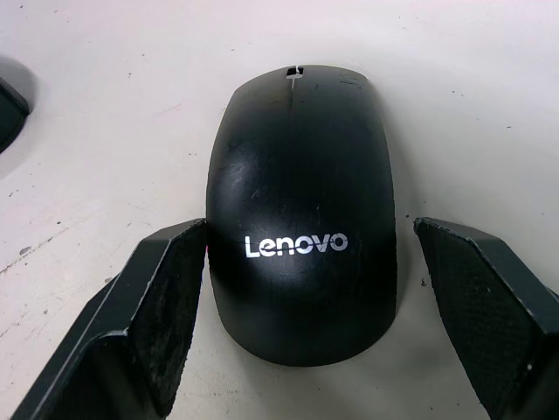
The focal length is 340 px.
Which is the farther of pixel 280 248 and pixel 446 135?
pixel 446 135

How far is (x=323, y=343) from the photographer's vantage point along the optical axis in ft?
0.280

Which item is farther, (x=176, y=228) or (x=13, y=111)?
(x=13, y=111)

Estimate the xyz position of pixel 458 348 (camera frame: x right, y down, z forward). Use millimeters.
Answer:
(41, 32, 77)

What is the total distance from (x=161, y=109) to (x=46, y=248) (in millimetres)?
72

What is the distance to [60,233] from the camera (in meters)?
0.126

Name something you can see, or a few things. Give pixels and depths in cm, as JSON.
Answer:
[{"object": "mouse cover", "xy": [301, 236], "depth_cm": 8.5}]

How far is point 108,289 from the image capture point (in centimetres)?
6.2

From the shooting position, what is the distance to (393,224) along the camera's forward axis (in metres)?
0.094

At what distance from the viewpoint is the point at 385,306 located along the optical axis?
89mm

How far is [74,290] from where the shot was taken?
0.114 m

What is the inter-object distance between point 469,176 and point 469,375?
0.208 ft

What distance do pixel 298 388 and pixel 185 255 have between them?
0.046 metres

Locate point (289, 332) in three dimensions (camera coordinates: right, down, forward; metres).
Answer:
(0.002, 0.031, 0.085)

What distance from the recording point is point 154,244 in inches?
2.90

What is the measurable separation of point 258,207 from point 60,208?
0.090m

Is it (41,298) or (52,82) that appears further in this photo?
(52,82)

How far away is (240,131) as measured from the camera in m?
0.108
